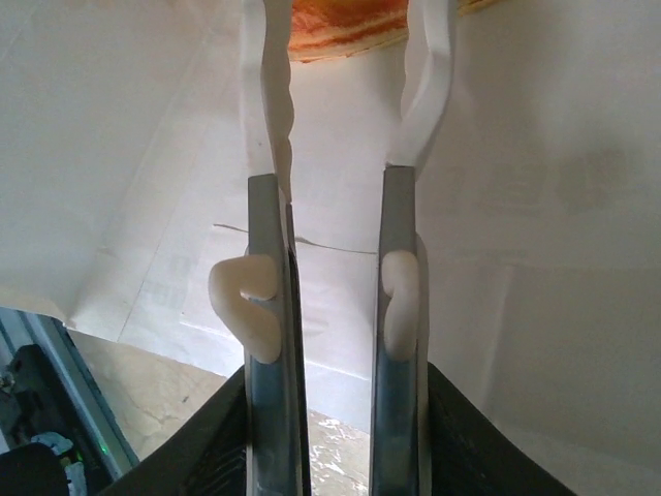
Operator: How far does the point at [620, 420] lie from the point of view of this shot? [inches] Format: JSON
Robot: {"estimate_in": 5.6}
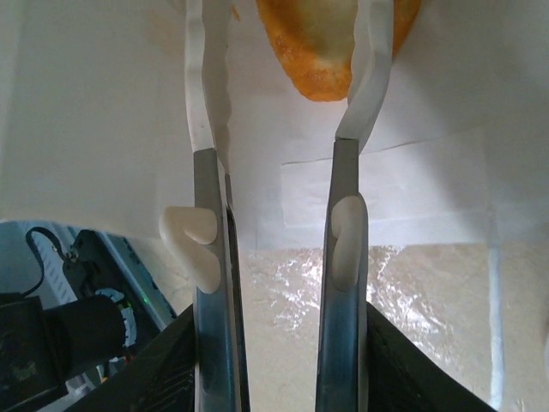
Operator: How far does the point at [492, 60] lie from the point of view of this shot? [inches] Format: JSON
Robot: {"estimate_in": 6.7}
